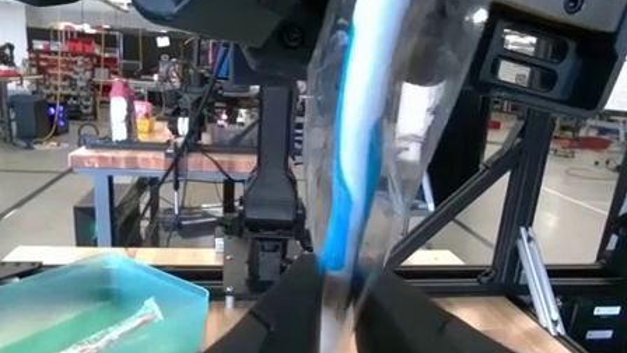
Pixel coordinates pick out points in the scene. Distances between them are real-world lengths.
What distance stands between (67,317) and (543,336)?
60.6cm

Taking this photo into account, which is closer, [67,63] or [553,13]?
[553,13]

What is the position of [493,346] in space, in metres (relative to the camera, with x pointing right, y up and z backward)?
(0.026, -0.024, -0.064)

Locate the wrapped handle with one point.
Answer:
(336,265)

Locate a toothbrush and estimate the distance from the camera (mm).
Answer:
(102, 339), 444 mm

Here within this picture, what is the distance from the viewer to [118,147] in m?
1.69

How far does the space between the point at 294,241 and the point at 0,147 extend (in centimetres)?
591.7

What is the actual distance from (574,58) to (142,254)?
0.72 m

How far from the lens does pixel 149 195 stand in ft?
8.20

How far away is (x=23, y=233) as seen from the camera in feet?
9.98

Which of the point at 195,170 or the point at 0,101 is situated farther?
the point at 0,101

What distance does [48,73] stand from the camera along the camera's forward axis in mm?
5179

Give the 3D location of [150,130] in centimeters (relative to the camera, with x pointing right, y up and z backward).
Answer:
(-71.7, 19.8, -197.2)

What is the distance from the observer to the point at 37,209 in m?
3.54

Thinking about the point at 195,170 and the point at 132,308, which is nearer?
the point at 132,308

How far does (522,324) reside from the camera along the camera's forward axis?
0.61 meters

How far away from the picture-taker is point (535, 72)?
147mm

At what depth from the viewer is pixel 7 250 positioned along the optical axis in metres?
2.78

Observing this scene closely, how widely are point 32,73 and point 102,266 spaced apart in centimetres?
561.9
